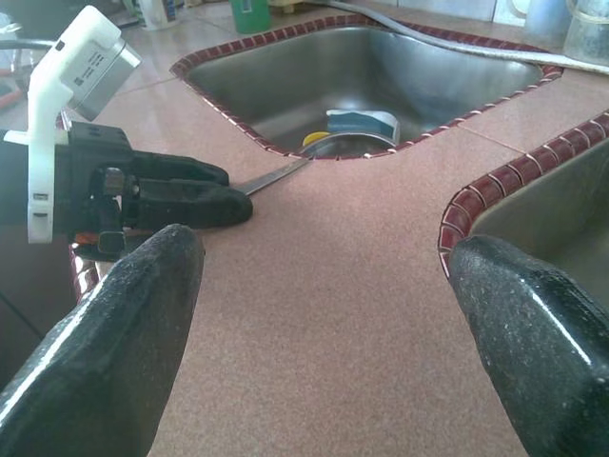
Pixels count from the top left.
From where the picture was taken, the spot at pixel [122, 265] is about 0.07 meters away.
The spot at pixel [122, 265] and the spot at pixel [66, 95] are 0.13 meters apart.
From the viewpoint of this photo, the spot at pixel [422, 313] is 0.18 meters away.
